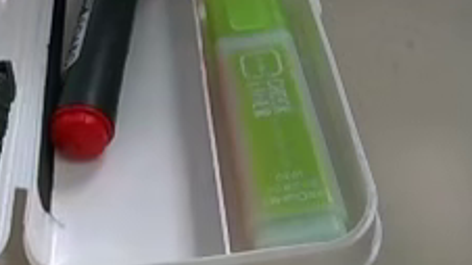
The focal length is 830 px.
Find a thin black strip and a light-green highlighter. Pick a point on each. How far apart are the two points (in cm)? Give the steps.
Thin black strip: pixel (53, 49), depth ≈ 26.3 cm
Light-green highlighter: pixel (272, 97), depth ≈ 23.1 cm
Offset in the image plane ≈ 7.0 cm
Depth offset = 26.3 - 23.1 = 3.2 cm
Straight-line distance = √(offset in the image plane² + depth offset²) = √(7.0² + 3.2²) = 7.7 cm
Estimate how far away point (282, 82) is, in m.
0.235
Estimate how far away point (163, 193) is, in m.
0.220
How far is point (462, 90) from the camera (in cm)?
25.7
